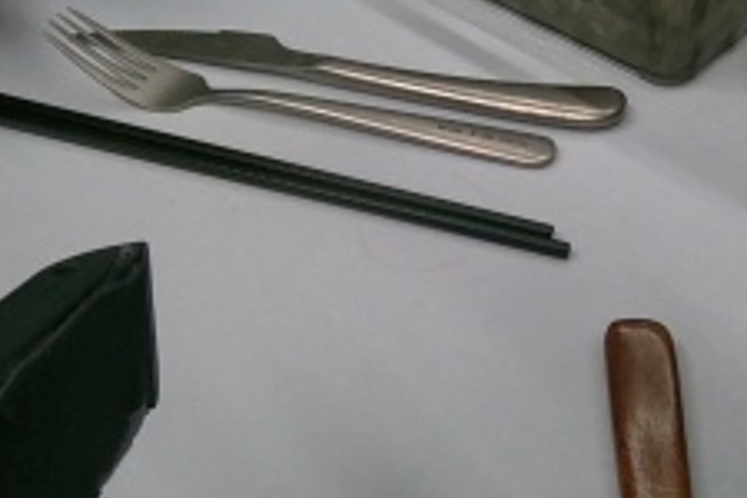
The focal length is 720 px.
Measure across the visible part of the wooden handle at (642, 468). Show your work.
True size ≈ 1.3 cm
Edges: (618, 471), (684, 464)
Apparent size = √((684 - 618)² + (471 - 464)²) = 66 px
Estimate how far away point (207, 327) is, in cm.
19.6
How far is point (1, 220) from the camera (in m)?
0.237
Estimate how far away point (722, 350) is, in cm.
17.0
